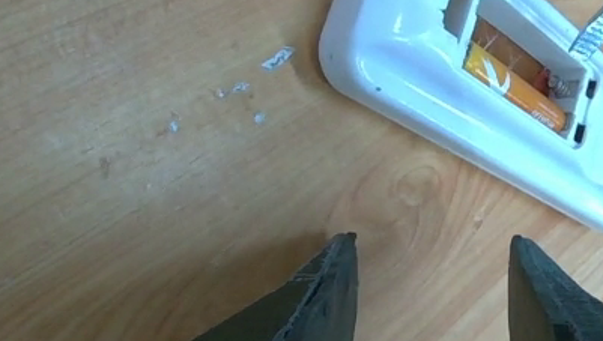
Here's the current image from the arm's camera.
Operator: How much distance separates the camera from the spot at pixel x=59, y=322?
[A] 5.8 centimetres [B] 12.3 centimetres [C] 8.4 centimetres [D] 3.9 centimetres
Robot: [B] 12.3 centimetres
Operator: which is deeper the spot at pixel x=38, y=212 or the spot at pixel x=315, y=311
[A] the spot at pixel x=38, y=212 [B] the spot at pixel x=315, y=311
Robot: [A] the spot at pixel x=38, y=212
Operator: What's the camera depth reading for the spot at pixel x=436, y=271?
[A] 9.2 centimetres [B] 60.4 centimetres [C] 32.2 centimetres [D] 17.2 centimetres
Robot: [D] 17.2 centimetres
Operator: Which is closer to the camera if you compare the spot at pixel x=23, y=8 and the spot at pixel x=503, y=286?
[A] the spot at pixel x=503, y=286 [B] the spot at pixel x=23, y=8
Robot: [B] the spot at pixel x=23, y=8
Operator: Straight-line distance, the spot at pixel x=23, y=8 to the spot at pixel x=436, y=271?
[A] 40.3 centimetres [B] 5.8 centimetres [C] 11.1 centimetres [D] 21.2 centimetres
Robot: [C] 11.1 centimetres
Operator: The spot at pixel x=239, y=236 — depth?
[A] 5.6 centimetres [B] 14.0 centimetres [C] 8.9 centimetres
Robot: [B] 14.0 centimetres
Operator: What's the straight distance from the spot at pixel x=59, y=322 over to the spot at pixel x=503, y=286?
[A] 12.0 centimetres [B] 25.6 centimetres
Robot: [A] 12.0 centimetres
